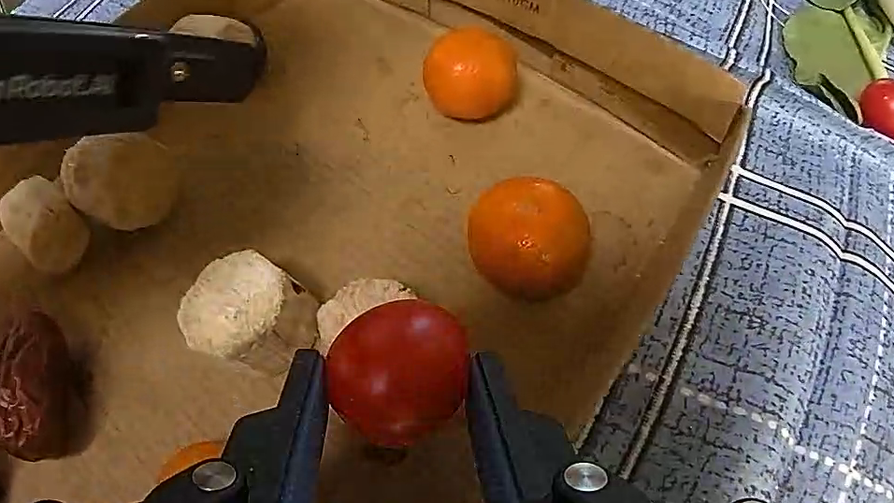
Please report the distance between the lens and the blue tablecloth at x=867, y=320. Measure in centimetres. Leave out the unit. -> 13.8
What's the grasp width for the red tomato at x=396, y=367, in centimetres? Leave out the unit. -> 3.1
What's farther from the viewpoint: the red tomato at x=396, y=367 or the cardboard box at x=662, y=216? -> cardboard box
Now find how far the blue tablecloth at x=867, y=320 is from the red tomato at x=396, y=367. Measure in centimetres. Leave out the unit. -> 15.9
